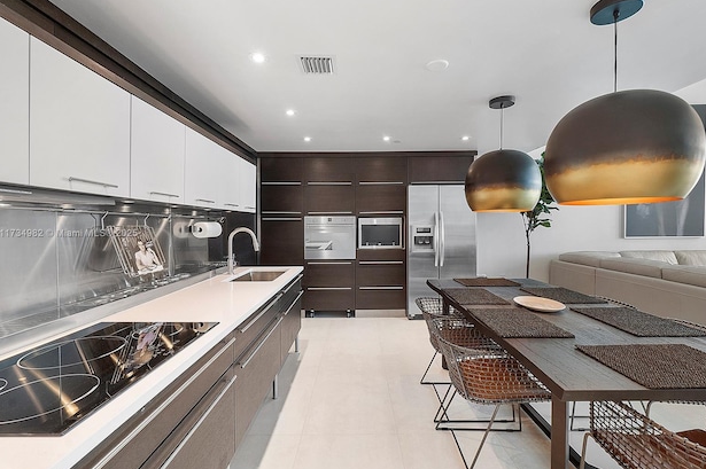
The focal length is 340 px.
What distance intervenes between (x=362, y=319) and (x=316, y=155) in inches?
101

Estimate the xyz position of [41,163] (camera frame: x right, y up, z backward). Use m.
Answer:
(-1.15, 0.26, -1.27)

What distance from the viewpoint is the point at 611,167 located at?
128cm

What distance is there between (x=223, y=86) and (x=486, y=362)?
276 cm

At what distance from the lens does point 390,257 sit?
520 cm

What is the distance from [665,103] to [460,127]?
2.76 m

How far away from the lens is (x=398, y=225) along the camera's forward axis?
5192 millimetres

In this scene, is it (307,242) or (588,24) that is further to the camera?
(307,242)

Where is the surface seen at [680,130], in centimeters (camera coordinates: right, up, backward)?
(117, 37, -120)

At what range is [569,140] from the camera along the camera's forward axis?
4.55ft

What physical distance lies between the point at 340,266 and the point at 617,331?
3.77 m

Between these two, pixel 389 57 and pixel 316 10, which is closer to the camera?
pixel 316 10

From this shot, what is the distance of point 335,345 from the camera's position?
3.99 m

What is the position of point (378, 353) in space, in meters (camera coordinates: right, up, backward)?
(0.28, -1.31, -3.74)

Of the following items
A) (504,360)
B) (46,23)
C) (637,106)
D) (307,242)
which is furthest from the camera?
(307,242)

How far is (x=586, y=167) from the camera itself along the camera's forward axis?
1343 mm

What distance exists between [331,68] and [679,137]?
6.28 feet

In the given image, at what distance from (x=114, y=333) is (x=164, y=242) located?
4.07 feet

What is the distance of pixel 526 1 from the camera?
1646 millimetres

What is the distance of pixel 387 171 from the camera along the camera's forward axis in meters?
5.17

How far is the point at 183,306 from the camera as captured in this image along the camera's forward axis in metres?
2.01

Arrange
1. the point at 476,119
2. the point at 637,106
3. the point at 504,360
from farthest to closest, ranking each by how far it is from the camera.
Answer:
the point at 476,119
the point at 504,360
the point at 637,106
